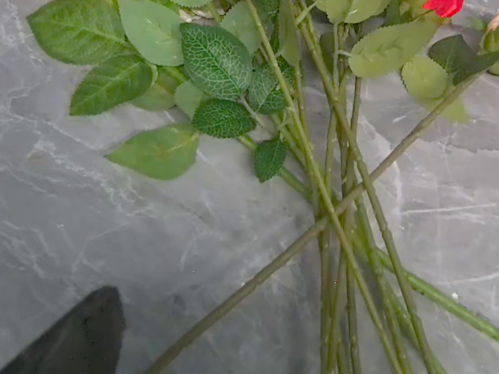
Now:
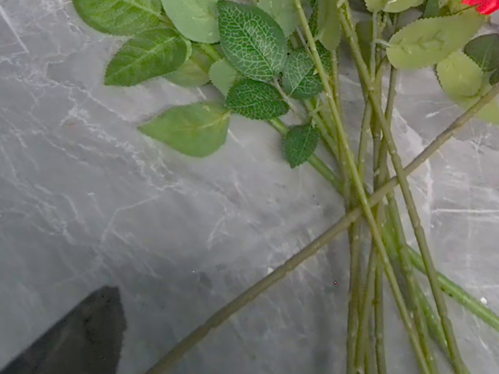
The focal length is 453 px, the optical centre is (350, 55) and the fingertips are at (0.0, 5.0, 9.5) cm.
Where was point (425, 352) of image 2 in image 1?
[397, 351]
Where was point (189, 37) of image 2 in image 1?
[154, 61]
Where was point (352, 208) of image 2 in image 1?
[320, 217]
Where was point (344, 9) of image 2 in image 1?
[306, 22]
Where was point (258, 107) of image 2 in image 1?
[225, 125]
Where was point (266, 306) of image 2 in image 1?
[240, 320]
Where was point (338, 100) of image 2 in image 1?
[303, 113]
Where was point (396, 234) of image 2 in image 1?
[366, 239]
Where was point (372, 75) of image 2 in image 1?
[336, 85]
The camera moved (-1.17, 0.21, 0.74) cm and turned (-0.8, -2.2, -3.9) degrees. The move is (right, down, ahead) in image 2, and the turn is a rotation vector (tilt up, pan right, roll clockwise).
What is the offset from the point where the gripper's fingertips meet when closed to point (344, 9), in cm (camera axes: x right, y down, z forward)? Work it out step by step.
In image 1: (306, 22)
Lens distortion: small
With the camera's turn undone = (306, 22) rotated by (0.8, 2.2, 3.9) degrees = (326, 13)
Disparity in x = 326 - 344 = -18 px
Pixels from centre = 326 - 350 = -24 px
Depth = (focal length * move right - pixels from centre * move ahead) / disparity = (453 * (-1.17) - (-24) * 0.74) / (-18) = (-530.01 - (-17.76)) / (-18) = -512.25 / (-18) = 28.5 cm
Right of the camera ~ -0.4 cm
Down from the camera ~ -2.7 cm
From the fingertips = (right, down, depth) - fingertips = (-0.4, -2.7, 28.5) - (0.0, 5.0, 9.5) = (-0.4, -7.7, 19.0) cm
Between the fingers? no
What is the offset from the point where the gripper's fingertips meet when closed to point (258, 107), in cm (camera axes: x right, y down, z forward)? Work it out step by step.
In image 1: (225, 125)
Lens distortion: small
With the camera's turn undone = (225, 125) rotated by (0.8, 2.2, 3.9) degrees = (240, 110)
Disparity in x = 240 - 258 = -18 px
Pixels from centre = 240 - 350 = -110 px
Depth = (focal length * move right - pixels from centre * move ahead) / disparity = (453 * (-1.17) - (-110) * 0.74) / (-18) = (-530.01 - (-81.4)) / (-18) = -448.61 / (-18) = 24.9 cm
Right of the camera ~ -5.0 cm
Down from the camera ~ 2.6 cm
From the fingertips = (right, down, depth) - fingertips = (-5.0, 2.6, 24.9) - (0.0, 5.0, 9.5) = (-5.0, -2.4, 15.4) cm
Between the fingers? no
